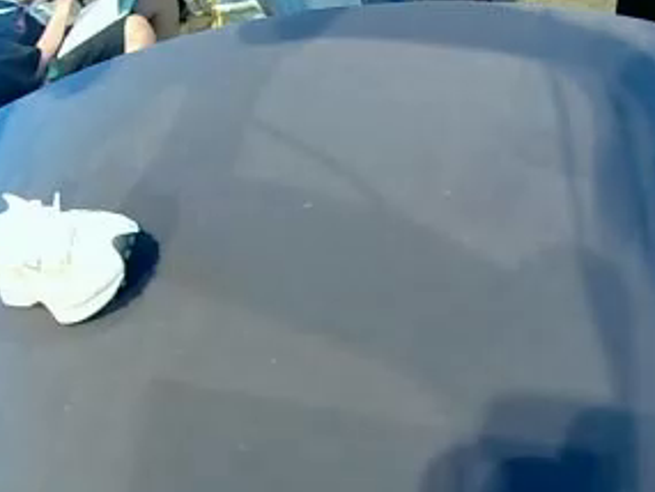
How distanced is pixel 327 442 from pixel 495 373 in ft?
0.43

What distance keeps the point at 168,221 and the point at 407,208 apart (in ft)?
0.82

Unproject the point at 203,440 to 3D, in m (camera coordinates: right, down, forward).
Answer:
(-0.107, 0.149, 0.366)

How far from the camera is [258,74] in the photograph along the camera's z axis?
57.3cm

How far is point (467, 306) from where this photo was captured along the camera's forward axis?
347mm

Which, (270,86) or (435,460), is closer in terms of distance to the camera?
(435,460)

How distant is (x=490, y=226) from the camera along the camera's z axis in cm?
37.4

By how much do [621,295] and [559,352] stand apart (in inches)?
2.72

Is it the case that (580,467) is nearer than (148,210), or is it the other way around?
(580,467)

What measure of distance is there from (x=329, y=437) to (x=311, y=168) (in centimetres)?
24.8

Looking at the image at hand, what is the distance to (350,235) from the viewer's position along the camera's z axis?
1.347 ft

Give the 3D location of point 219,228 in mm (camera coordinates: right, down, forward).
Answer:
(-104, -20, 465)

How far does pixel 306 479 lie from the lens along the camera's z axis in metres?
0.32

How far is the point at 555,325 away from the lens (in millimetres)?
319

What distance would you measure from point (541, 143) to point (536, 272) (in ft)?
0.43

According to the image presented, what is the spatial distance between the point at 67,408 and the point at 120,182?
0.876 ft

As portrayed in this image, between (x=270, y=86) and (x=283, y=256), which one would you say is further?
(x=270, y=86)

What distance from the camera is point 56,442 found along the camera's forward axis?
42.5 centimetres

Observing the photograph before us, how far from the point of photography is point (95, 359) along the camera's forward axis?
45.0 centimetres

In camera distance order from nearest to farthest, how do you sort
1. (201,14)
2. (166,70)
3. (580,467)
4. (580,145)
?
(580,467)
(580,145)
(166,70)
(201,14)

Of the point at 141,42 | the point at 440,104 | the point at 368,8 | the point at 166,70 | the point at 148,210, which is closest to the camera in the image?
the point at 440,104

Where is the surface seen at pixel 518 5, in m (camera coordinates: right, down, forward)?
(0.203, -0.307, 0.512)

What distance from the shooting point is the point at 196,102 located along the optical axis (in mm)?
588
